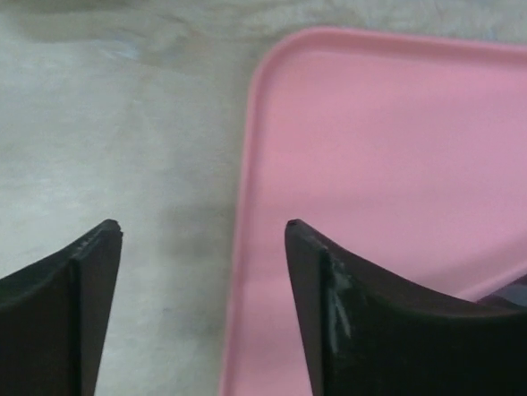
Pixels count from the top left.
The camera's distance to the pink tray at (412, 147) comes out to one hundred eighty-seven millimetres.
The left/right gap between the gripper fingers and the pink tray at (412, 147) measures one hundred one millimetres right.
